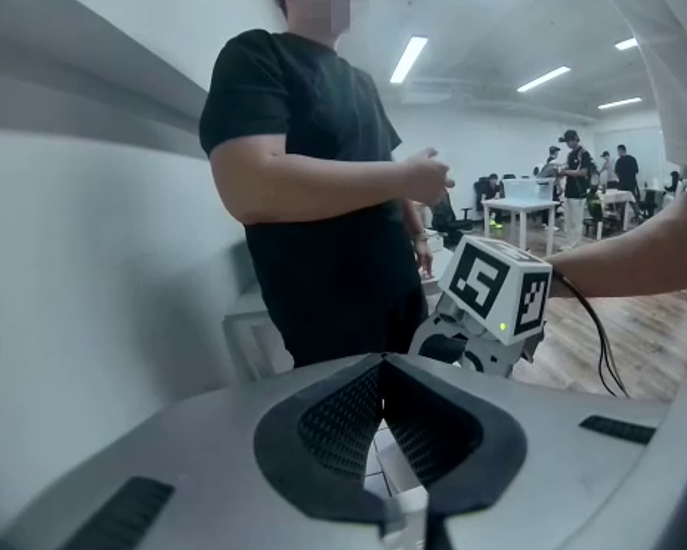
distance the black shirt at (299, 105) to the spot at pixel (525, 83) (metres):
4.49
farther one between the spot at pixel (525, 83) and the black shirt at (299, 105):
spot at pixel (525, 83)
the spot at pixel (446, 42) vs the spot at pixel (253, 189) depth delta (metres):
1.41
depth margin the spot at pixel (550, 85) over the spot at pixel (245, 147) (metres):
1.64
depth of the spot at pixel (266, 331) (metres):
1.11
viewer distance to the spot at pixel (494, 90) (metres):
2.48
